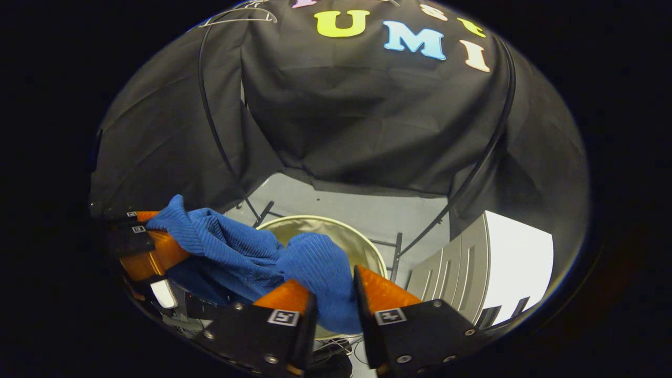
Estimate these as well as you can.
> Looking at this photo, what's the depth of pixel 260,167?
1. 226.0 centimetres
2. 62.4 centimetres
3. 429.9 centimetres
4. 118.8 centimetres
4.
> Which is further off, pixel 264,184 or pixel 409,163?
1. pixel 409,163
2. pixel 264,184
2.
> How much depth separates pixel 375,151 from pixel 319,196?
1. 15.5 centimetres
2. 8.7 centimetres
1.
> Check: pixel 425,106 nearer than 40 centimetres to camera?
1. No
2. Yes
1.
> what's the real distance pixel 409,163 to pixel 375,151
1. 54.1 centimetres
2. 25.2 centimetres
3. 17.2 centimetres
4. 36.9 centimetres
2.
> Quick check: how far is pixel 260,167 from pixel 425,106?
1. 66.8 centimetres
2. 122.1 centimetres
2.
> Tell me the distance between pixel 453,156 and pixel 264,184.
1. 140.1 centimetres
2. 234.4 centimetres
1.
